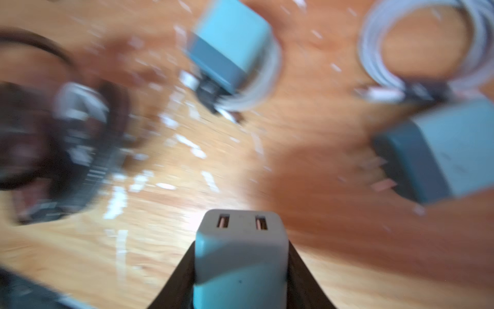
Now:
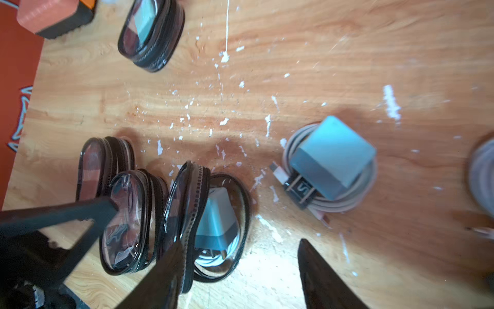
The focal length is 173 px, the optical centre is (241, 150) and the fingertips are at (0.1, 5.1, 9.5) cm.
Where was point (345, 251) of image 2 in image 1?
[258, 149]
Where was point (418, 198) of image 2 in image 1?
[319, 81]
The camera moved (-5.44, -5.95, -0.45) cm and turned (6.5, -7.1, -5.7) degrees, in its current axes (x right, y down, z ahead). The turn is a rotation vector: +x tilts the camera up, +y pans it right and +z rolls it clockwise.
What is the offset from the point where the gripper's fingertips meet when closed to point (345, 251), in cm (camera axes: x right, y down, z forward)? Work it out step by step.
In image 1: (258, 149)
Lens distortion: small, but non-square pixels can throw off triangulation
Depth ≈ 14.0 cm
Right of the camera ≈ 8.4 cm
Down from the camera ≈ 7.6 cm
Offset = (right, down, depth) - fingertips = (8.4, 7.6, 14.0) - (0.1, 5.1, 9.5) = (8.3, 2.5, 4.5) cm
Would closing now pinch that exact spot? no
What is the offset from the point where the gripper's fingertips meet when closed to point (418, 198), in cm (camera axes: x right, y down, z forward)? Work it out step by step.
In image 1: (319, 81)
Lens distortion: small, but non-square pixels can throw off triangulation
Depth ≈ 12.7 cm
Right of the camera ≈ 13.1 cm
Down from the camera ≈ 3.3 cm
Offset = (right, down, depth) - fingertips = (13.1, 3.3, 12.7) - (0.1, 5.1, 9.5) = (13.0, -1.8, 3.2) cm
Would closing now pinch that exact spot? no
